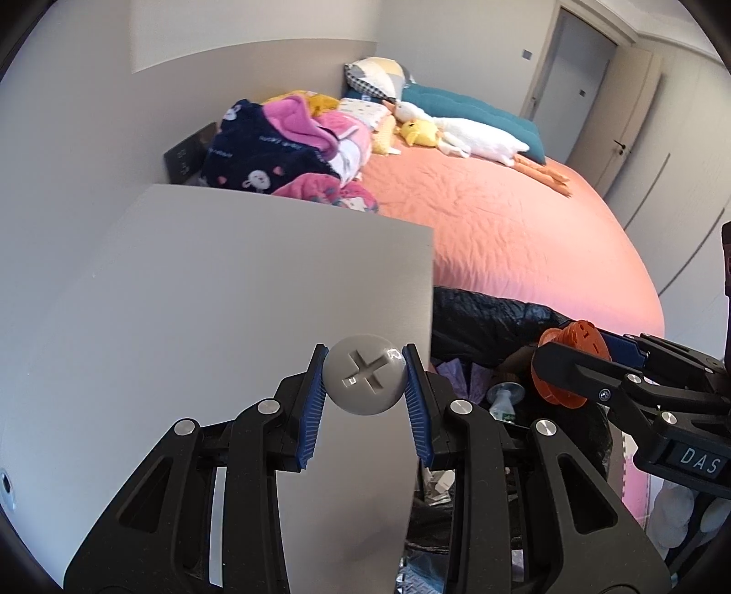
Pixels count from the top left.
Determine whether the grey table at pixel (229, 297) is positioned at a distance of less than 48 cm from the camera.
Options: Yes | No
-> Yes
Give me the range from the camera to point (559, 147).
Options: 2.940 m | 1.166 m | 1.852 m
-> 2.940 m
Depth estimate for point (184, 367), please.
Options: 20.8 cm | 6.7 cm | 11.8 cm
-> 20.8 cm
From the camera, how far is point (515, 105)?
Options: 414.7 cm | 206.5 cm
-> 206.5 cm
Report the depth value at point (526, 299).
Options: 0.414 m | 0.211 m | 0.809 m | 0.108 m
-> 0.809 m
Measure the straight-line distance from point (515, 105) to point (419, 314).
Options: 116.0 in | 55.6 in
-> 116.0 in
